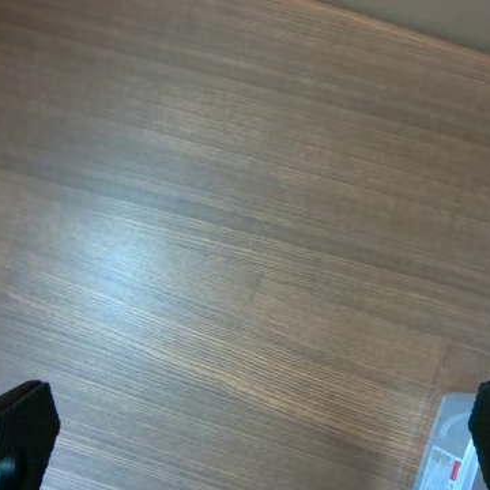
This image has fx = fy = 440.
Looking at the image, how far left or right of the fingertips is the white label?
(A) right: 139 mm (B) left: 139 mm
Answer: A
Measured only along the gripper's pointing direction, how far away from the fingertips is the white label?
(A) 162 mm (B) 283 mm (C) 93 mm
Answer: A
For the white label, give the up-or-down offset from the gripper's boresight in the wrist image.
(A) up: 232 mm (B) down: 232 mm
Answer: B
